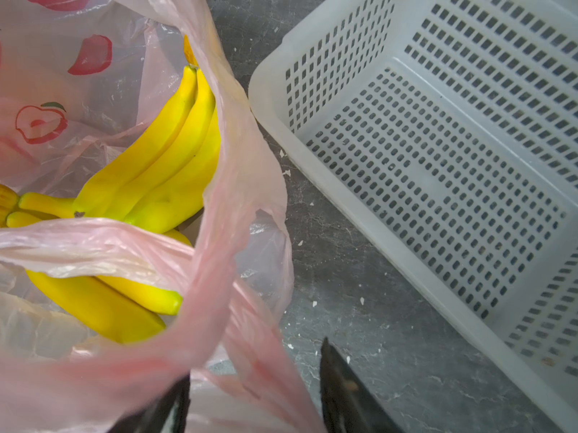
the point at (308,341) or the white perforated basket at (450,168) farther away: The white perforated basket at (450,168).
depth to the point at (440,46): 0.30 m.
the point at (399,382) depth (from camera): 0.26 m.
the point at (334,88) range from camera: 0.29 m.
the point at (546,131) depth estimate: 0.29 m.
